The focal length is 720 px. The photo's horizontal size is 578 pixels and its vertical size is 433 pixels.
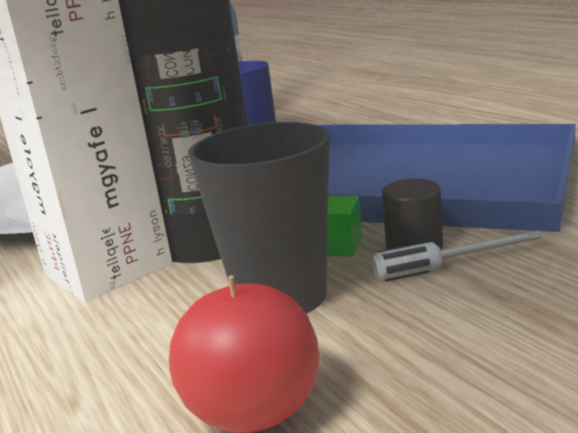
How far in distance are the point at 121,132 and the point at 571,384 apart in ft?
1.051

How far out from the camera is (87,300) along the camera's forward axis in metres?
0.501

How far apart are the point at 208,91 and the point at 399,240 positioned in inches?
6.58

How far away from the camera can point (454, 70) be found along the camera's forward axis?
1032 mm

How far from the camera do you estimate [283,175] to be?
0.400 metres

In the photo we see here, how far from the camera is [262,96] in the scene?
2.485 feet

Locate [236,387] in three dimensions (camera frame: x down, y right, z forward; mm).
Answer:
(75, -23, 317)

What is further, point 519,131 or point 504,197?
point 519,131

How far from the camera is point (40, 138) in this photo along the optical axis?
45.8 centimetres

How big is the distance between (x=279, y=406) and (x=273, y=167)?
0.133 metres

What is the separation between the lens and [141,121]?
499 mm

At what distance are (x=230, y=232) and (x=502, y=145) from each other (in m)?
0.370

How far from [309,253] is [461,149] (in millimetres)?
320

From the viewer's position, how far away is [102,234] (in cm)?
49.8

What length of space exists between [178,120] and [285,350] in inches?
8.90

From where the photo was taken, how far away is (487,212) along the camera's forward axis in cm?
52.6

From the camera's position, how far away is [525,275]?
459mm

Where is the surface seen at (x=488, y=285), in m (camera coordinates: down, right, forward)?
(0.044, 0.127, 0.453)

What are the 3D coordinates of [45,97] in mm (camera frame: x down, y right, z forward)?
(-74, -152, 451)
